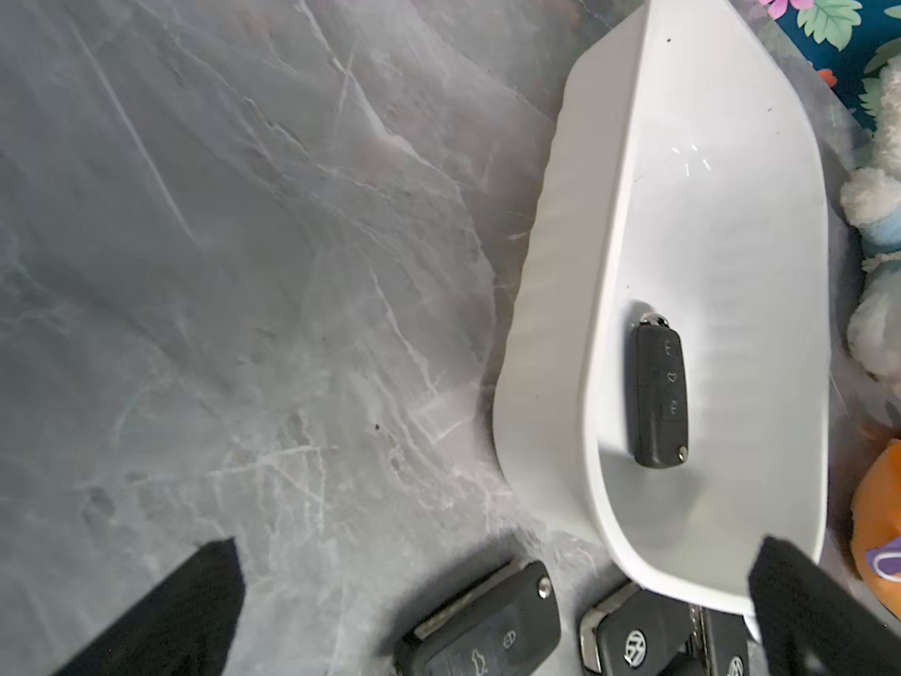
What's the remaining forward stroke to the black key fobs at (x=633, y=645) in cm? Just the number. 7.0
Give me the side offset to the black key fobs at (x=633, y=645), measured from the fingertips. [cm] 5.4 right
